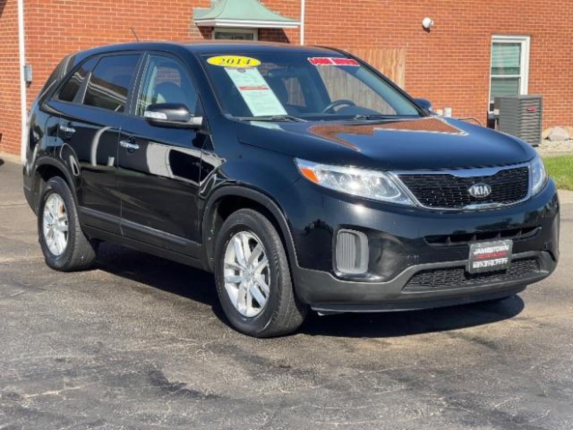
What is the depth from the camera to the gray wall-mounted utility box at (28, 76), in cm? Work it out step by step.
Opposite edges: (27, 63), (28, 86)
True span parallel to the image plane ≈ 32.7 cm
Span in the image = √((28 - 27)² + (86 - 63)²) = 23 px
Focal length ≈ 1010 px
Distance from the camera = focal length · true span / span in the image = 1010 · 32.7 / 23 = 1436.0 cm
